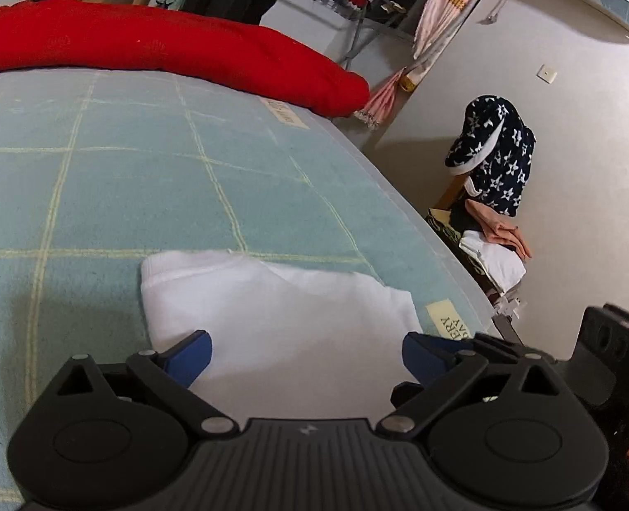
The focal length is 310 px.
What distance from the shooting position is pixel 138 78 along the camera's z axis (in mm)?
397

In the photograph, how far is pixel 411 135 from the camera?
1601 millimetres

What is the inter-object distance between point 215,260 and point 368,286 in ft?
0.416

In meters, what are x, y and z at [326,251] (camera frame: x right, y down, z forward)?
(0.011, -0.004, 0.308)

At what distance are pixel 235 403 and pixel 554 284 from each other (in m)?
1.421

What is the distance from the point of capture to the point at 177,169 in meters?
0.274

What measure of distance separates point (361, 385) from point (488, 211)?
1.028m

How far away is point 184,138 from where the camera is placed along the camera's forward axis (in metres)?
0.325

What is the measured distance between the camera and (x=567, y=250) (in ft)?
3.268

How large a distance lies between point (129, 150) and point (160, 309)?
19.8 centimetres

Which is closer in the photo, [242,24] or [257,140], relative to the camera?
[257,140]

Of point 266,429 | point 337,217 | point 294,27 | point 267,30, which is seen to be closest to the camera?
point 266,429

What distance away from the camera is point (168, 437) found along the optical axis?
0.166ft

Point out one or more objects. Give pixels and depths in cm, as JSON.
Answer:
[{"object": "star-patterned dark garment", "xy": [493, 153], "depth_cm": 93.3}, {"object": "folded white garment", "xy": [270, 310], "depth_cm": 19.4}, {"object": "long red rolled quilt", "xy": [154, 50], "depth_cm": 40.8}, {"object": "light blue checked bed cover", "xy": [146, 182], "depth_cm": 23.8}]

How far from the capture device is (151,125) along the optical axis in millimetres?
310

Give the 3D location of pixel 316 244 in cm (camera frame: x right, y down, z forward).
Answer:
(0.2, -1.1, 30.7)

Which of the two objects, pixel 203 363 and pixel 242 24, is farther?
pixel 242 24

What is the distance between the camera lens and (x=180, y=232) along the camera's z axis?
0.220 metres
